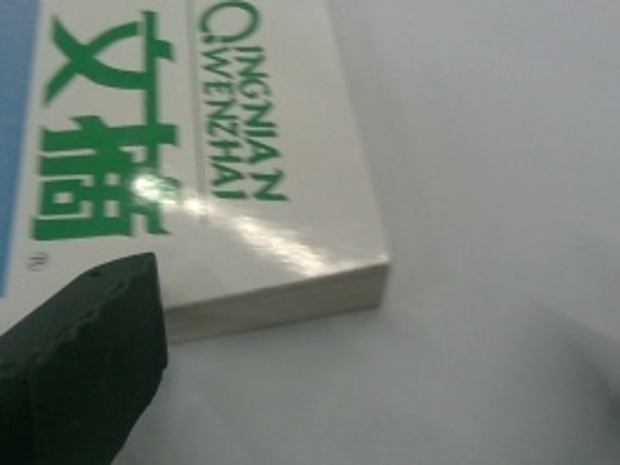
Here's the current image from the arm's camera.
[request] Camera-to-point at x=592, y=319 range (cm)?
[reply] roughly 10.6 centimetres
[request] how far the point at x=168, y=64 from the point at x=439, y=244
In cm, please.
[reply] roughly 8.1 centimetres
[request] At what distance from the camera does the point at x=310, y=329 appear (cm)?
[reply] roughly 11.1 centimetres
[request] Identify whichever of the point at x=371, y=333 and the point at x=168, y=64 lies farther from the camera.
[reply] the point at x=168, y=64
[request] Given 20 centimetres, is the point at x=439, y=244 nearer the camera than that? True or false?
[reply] true
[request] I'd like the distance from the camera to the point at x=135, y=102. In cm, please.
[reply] roughly 12.9 centimetres
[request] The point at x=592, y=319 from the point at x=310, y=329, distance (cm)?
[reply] roughly 6.1 centimetres
